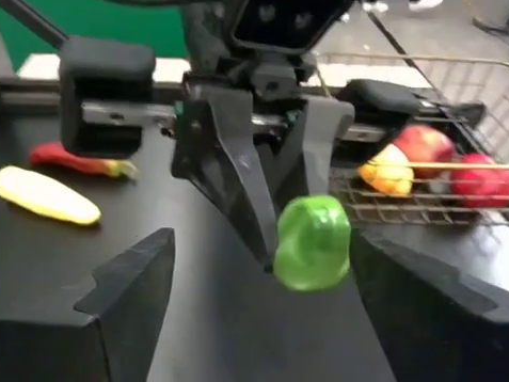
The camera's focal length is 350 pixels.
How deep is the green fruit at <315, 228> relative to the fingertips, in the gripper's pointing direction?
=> 1.0 cm
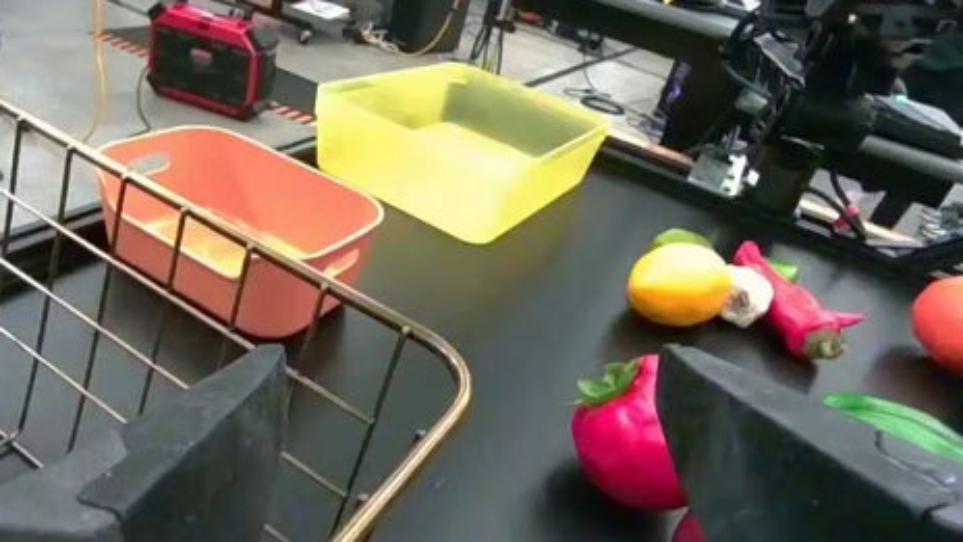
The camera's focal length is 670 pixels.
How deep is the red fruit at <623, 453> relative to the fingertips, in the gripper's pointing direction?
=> 14.0 cm
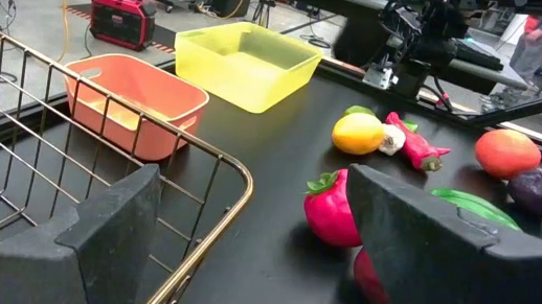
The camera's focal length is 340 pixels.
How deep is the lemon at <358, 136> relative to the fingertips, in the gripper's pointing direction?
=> 31.2 cm
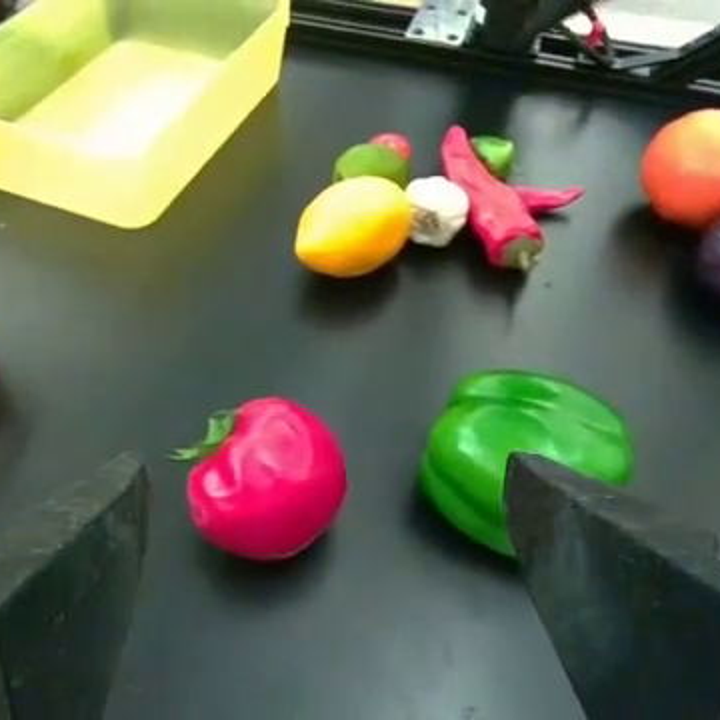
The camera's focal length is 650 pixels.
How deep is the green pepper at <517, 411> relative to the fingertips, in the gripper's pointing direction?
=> 15.1 cm
